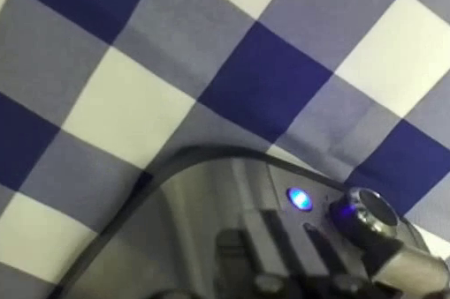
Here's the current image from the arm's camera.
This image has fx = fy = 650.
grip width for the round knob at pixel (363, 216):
22 millimeters
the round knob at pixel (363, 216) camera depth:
250 millimeters
